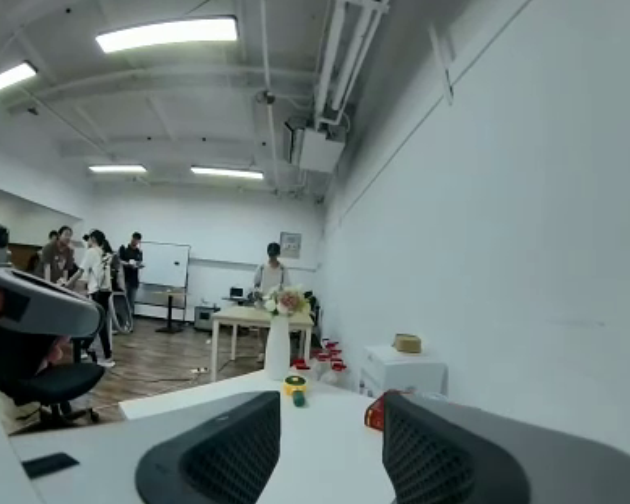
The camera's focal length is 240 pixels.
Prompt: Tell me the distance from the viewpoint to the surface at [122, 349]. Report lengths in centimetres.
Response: Approximately 282.6 cm.

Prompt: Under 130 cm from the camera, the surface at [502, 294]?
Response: Yes.

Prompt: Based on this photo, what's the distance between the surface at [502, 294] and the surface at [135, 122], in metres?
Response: Approximately 5.238 m.

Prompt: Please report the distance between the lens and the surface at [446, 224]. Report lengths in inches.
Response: Approximately 42.6 in.

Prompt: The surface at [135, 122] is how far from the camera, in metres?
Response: Approximately 3.473 m.

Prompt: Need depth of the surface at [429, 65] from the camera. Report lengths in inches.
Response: Approximately 52.1 in.

